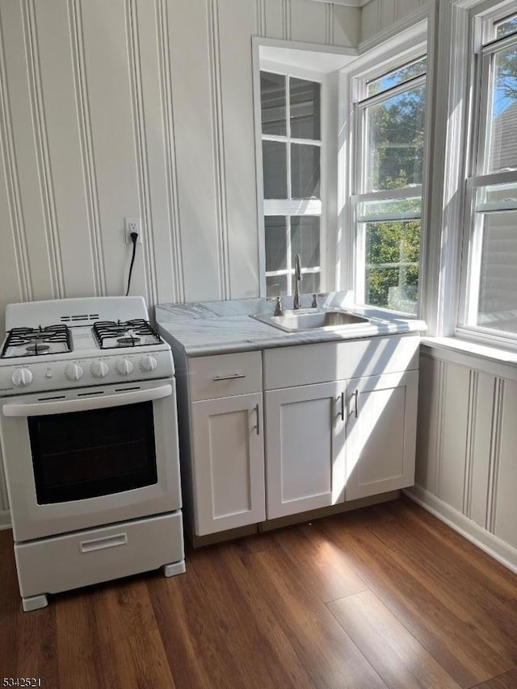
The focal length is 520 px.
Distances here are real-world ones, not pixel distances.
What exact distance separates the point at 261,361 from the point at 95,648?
1.14 m

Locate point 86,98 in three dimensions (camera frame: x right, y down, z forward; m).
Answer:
(-0.75, -1.08, 2.26)

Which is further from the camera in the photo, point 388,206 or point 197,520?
point 388,206

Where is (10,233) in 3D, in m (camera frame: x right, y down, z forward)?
(-1.07, -0.48, 2.22)

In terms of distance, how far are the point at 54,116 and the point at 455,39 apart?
5.59ft

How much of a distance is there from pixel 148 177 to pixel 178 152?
0.19m

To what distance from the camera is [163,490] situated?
196 cm

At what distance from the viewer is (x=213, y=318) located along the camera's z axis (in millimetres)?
2578

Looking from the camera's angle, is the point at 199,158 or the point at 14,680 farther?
the point at 199,158

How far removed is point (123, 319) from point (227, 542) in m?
1.09

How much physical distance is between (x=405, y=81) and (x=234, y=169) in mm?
933

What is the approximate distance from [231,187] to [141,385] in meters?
1.21

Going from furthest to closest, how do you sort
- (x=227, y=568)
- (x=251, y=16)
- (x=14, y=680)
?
(x=251, y=16), (x=227, y=568), (x=14, y=680)

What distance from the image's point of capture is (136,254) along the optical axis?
96.0 inches

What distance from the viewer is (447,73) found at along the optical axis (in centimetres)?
214

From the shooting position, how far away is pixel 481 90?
83.7 inches

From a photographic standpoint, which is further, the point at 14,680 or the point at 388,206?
the point at 388,206

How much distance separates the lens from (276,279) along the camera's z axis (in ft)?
9.39

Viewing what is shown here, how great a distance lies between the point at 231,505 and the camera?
2.13m

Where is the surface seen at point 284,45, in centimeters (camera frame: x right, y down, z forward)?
(13, -148, 255)

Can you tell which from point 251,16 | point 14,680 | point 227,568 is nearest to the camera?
point 14,680

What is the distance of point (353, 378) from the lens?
225 centimetres

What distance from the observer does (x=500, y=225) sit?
211 centimetres
